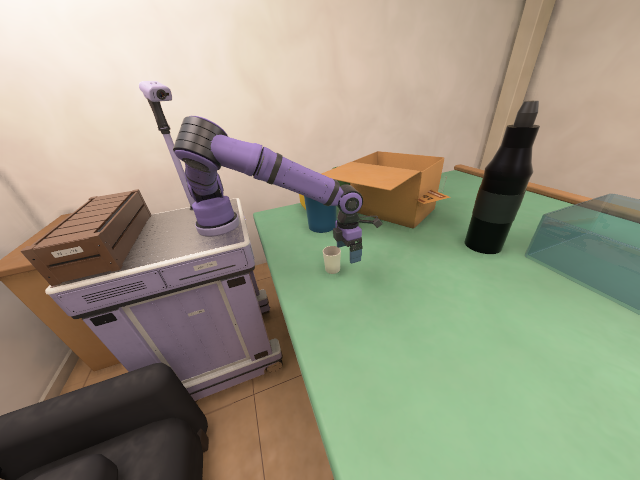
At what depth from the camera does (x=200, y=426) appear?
1151 mm

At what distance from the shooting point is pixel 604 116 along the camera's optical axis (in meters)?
1.924

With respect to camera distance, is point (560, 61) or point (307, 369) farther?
point (560, 61)

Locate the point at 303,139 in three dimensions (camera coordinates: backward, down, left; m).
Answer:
(-2.015, -0.848, 0.139)

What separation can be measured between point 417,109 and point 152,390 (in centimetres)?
273.1

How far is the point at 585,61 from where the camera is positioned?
1947 mm

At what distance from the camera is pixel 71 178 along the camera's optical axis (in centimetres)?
160.8

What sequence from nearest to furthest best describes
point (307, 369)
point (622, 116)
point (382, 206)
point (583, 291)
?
point (307, 369) → point (583, 291) → point (382, 206) → point (622, 116)

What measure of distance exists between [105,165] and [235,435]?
6.166 feet

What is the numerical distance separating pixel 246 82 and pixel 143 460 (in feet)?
6.847

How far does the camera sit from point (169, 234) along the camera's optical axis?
3.591 ft

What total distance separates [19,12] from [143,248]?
1.462 metres

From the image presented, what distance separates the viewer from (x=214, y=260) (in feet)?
3.163

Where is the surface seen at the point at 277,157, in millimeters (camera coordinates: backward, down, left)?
(-597, -206, 106)

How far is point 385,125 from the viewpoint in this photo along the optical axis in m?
2.212

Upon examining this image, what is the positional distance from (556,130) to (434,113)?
111.1 centimetres

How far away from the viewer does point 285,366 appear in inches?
59.36

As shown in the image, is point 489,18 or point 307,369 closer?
point 307,369

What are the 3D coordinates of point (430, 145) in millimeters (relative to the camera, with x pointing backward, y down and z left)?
(-2491, -985, -1152)

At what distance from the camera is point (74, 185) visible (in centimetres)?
163.1

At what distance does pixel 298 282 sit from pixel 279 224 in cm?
50.4

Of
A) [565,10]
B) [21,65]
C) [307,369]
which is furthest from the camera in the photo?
[565,10]
